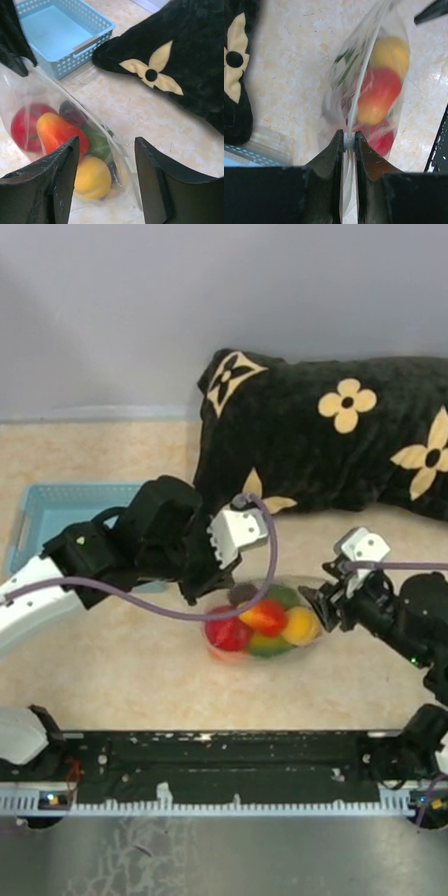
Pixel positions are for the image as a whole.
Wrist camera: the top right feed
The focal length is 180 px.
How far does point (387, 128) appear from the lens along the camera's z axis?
0.788 feet

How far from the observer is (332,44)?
0.381 meters

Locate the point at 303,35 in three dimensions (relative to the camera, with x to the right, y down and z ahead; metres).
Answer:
(-0.067, -0.162, 0.390)

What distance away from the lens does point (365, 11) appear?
0.370 m

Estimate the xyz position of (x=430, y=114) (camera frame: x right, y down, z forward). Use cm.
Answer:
(19.2, 0.5, 35.3)

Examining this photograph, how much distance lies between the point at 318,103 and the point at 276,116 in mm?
97

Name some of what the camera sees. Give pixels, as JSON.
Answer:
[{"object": "zipper", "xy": [362, 79]}]

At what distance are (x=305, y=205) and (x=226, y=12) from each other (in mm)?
375

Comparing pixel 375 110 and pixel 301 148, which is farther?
pixel 301 148

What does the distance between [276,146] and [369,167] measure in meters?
0.356

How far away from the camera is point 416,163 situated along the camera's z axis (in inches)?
14.11

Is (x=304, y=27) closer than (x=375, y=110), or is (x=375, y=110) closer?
(x=375, y=110)

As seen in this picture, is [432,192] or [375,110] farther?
[375,110]

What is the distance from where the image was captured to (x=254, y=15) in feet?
1.170

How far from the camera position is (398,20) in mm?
358

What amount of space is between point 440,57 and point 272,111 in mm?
366

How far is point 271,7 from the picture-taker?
0.399 meters

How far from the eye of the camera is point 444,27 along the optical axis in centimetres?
34.8
